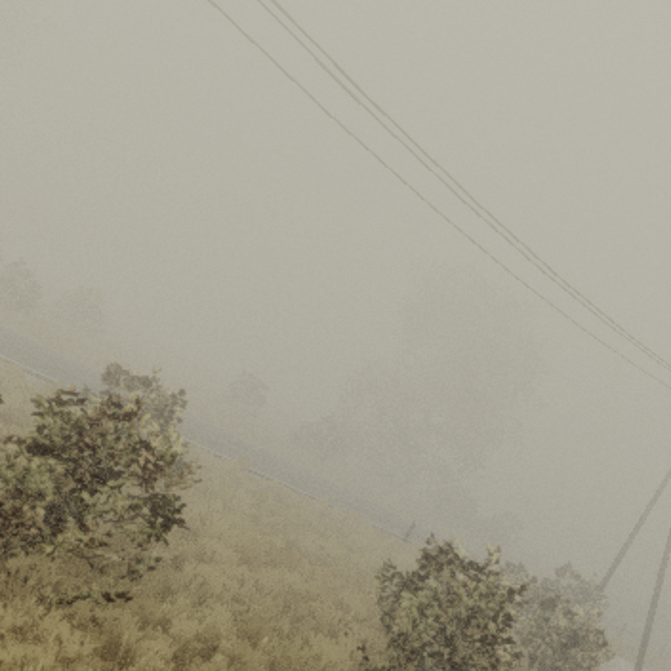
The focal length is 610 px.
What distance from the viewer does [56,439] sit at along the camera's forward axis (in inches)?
290

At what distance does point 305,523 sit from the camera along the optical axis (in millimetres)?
18665

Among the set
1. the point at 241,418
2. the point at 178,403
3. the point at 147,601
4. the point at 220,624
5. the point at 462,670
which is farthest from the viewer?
the point at 241,418

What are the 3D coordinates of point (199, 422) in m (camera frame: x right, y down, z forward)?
(-5.80, 3.98, 27.48)

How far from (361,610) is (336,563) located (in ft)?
8.32

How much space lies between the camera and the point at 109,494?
7329 mm

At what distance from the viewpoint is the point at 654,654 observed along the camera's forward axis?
32.0 metres

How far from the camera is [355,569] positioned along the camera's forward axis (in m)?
15.3

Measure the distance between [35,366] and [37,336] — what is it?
10.0 metres

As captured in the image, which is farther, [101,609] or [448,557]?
[448,557]

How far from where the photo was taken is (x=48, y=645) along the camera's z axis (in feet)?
19.2

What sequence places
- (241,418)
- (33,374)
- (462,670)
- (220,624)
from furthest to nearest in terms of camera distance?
(241,418) > (33,374) > (462,670) > (220,624)

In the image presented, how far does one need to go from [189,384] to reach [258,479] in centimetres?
2387

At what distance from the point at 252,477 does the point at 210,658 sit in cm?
1300

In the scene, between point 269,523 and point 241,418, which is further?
point 241,418

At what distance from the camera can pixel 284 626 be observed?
952 centimetres

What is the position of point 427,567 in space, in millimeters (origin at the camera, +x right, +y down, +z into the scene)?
(1469, 3706, 9177)

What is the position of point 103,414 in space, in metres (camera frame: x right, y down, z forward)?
(-2.58, 0.96, 7.31)

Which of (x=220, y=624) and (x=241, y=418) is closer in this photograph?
(x=220, y=624)
